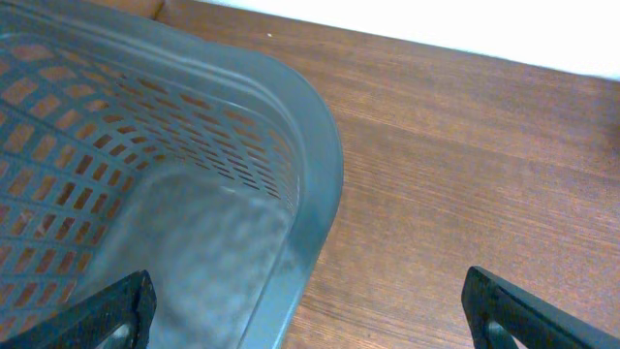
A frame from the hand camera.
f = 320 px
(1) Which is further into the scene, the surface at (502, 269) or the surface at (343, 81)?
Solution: The surface at (343, 81), it's more distant.
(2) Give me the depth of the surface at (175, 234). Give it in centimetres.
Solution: 41 cm from the camera.
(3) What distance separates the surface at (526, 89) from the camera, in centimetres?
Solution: Estimated at 46 cm.
